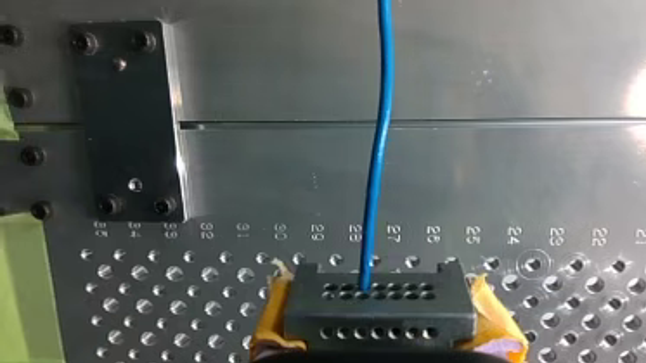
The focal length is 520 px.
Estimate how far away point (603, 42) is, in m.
0.233
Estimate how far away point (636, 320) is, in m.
0.264
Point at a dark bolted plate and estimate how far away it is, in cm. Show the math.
Pixel: (130, 121)
Edge pixels: (83, 128), (175, 118)
Size in pixels = √((175 - 83)² + (128 - 118)²) = 93 px
Actual size ≈ 4.9 cm
Distance from the camera = focal length · actual size / size in pixels = 520 · 4.9 / 93 = 27.4 cm
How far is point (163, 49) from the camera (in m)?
0.251
